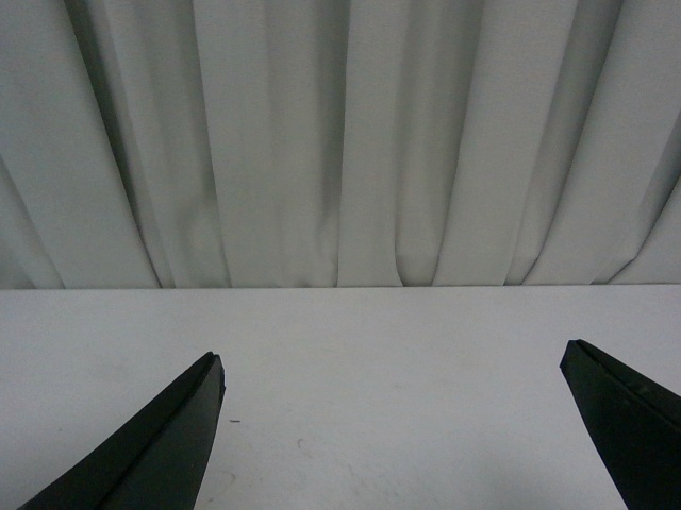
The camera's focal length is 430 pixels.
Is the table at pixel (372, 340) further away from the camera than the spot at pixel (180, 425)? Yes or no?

yes

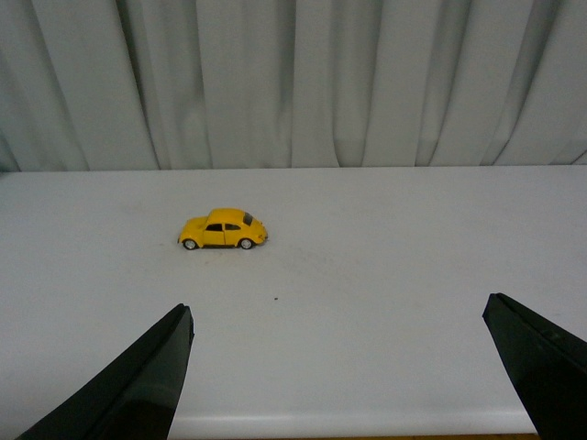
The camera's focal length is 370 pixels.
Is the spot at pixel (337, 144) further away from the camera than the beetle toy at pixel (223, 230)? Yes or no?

yes

